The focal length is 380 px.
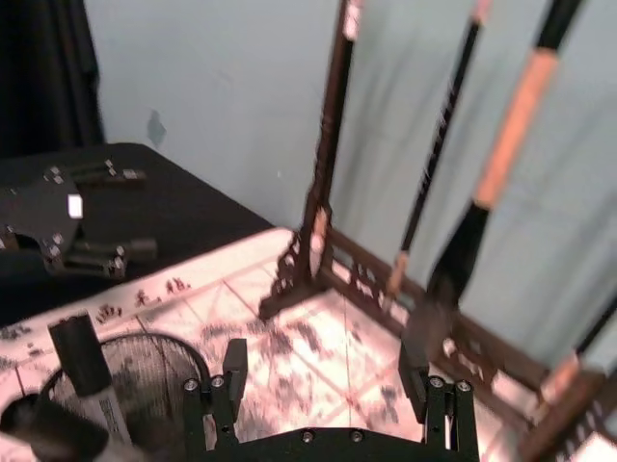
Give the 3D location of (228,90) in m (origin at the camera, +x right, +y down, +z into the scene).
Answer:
(-0.117, -0.211, 0.568)

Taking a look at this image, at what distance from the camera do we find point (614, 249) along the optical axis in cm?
28.6

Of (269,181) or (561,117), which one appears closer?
(561,117)

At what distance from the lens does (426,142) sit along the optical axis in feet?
1.217

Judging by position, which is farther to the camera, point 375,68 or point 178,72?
point 178,72

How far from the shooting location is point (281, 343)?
38.7 centimetres

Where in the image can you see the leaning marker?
(82, 356)

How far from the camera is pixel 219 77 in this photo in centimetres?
57.5

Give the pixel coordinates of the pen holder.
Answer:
(146,370)

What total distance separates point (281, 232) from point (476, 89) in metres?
0.313

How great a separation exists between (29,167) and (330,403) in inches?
25.04

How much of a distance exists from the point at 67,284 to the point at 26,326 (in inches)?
2.52

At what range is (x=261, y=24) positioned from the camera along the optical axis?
485mm

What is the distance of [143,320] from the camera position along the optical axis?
0.389 m

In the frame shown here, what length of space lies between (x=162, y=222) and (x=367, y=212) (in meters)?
0.301

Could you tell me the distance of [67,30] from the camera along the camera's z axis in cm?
75.3

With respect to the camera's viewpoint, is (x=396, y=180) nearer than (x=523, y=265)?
No

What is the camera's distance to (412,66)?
36.1 centimetres

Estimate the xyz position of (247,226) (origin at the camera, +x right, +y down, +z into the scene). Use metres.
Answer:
(-0.089, -0.007, 0.575)
